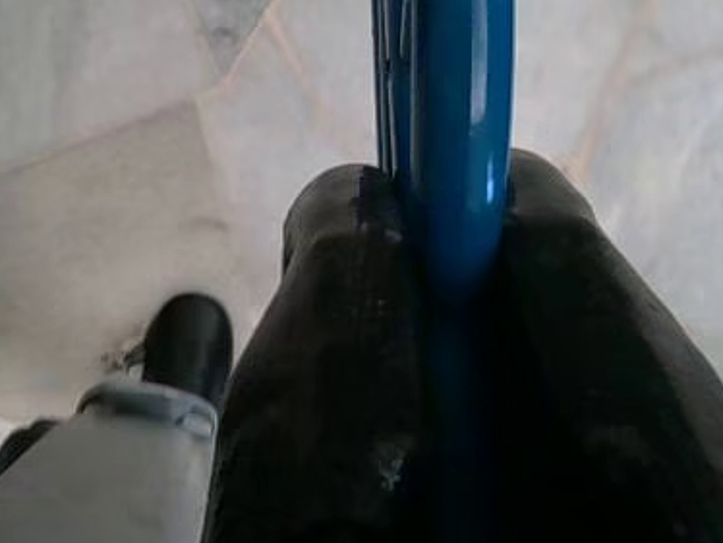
Operator: Figure out whether the point at (x=700, y=304) or the point at (x=542, y=267) is nearer the camera.
Robot: The point at (x=542, y=267) sits closer.
Operator: Judge whether the point at (x=86, y=128) lies more than 97 centimetres away from the camera.
Robot: No.
Operator: how far is the point at (x=720, y=180) from the point at (x=578, y=302) in real life
Robot: About 72.8 centimetres.
